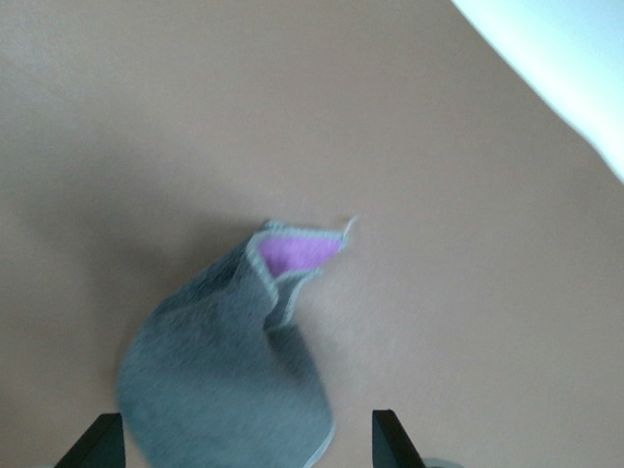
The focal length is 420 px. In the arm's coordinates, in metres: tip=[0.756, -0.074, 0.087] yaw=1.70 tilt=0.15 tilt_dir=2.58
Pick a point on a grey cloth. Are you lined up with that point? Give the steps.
Grey cloth: pixel (225, 408)
Spot straight below the gripper: (244, 368)
Error right in the image ≈ -0.011 m
Error up in the image ≈ -0.023 m
Image right, in the arm's axes = (cos(yaw), sin(yaw)) = (cos(1.70), sin(1.70)) = (-0.129, 0.992)
Image up, in the arm's axes = (-sin(yaw), cos(yaw)) = (-0.992, -0.129)
Move = error right × image right + error up × image up = -0.011 × (-0.129, 0.992) + (-0.023) × (-0.992, -0.129) = (0.024, -0.008) m
New position = tip + move = (0.756, -0.074) + (0.024, -0.008) = (0.780, -0.082) m
Distance to move = √(0.024² + (-0.008)²) = 0.025 m
Lined up (within 0.02 m)? 0.025 ≥ 0.02, so no
